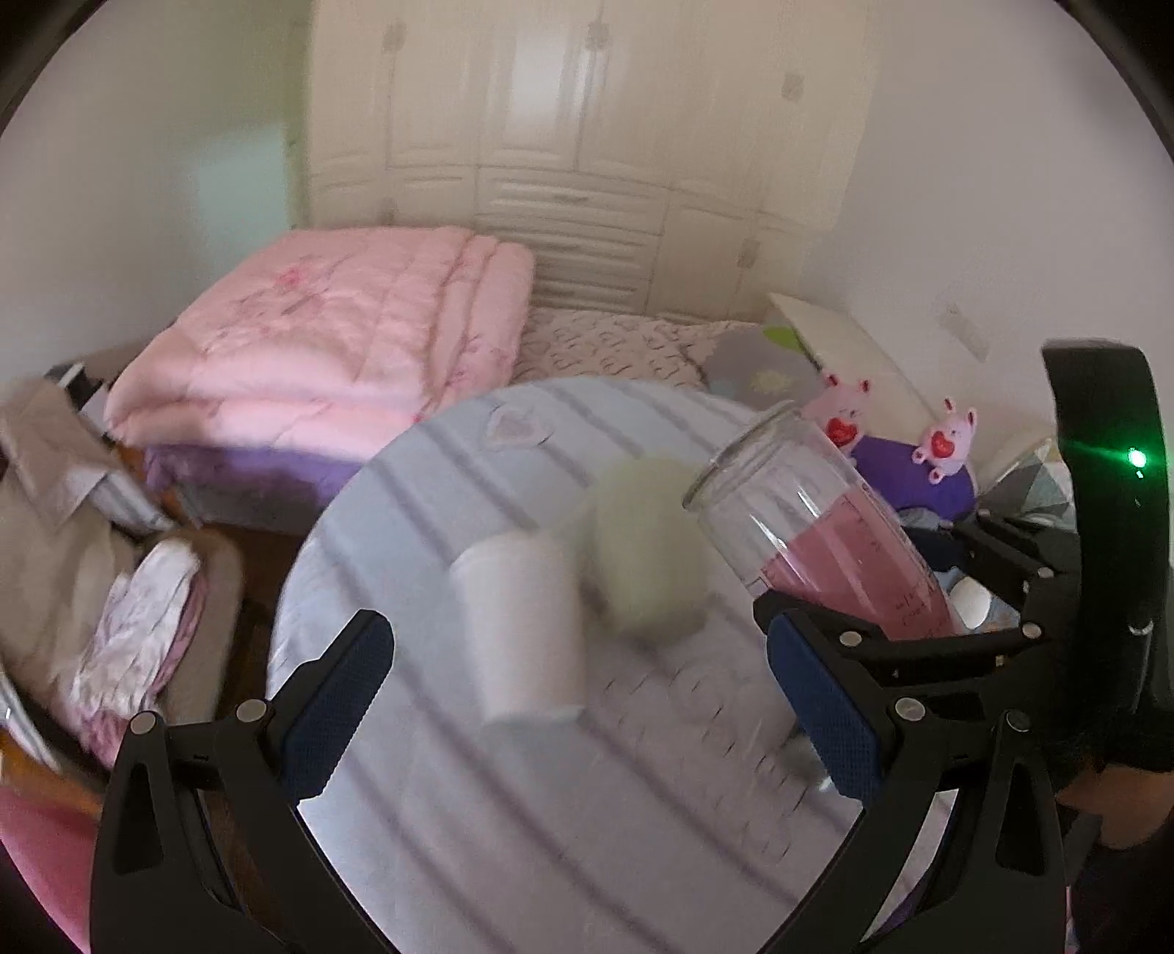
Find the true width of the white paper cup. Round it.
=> The white paper cup: about 7 cm.
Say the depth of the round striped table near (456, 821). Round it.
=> Roughly 18 cm.
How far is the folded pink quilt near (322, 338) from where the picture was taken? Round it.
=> Somewhere near 75 cm.
